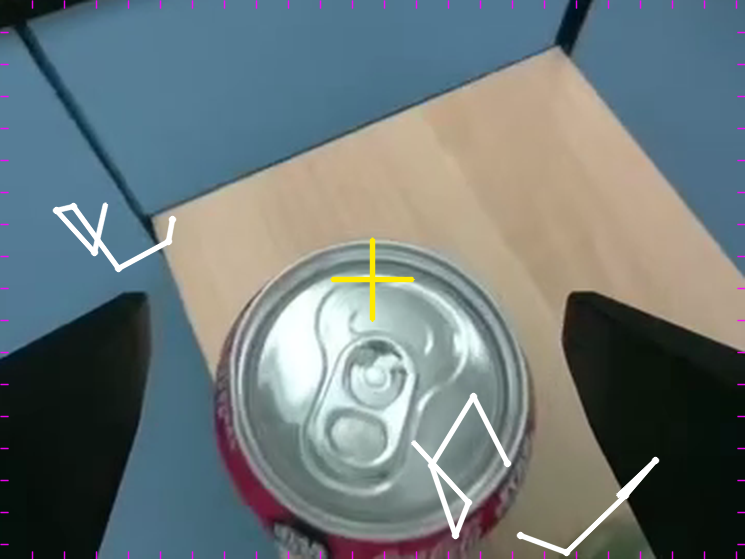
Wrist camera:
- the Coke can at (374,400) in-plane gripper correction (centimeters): 0 right, then 2 down
